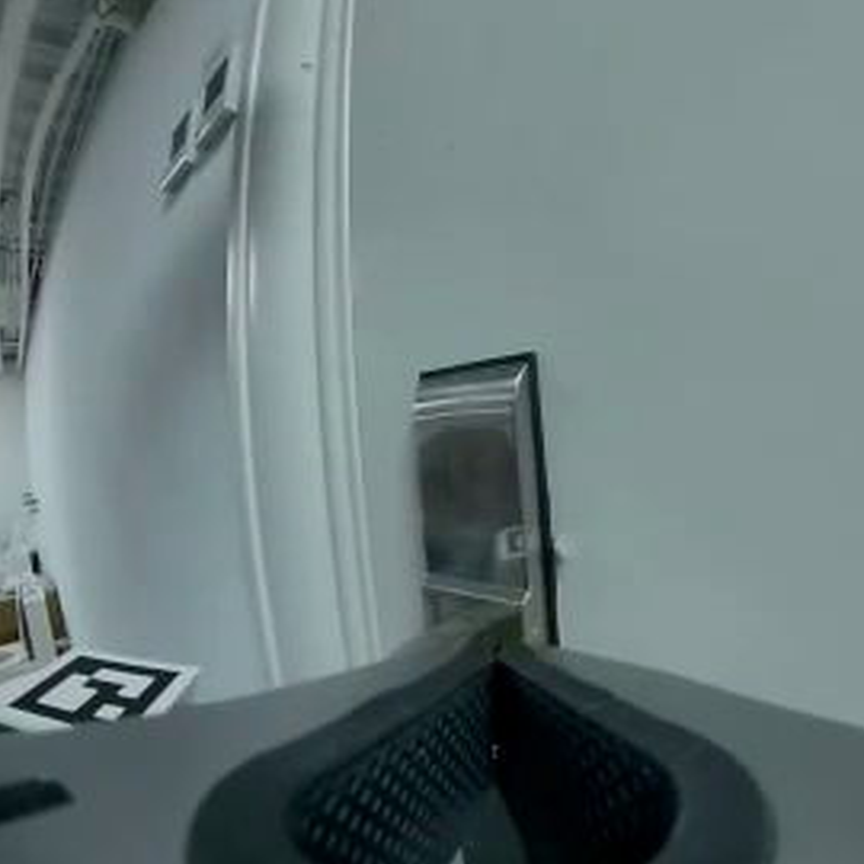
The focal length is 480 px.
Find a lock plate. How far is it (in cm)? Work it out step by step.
Pixel: (484, 491)
Edge pixels: (473, 365), (489, 608)
Size in the image = sqrt((489 - 473)^2 + (608 - 365)^2) = 244 px
Real size: about 11.2 cm
Distance = focal length * real size / size in the image = 480 * 11.2 / 244 = 22.0 cm
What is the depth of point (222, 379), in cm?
40.0
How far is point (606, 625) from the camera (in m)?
0.190
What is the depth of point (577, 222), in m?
0.194
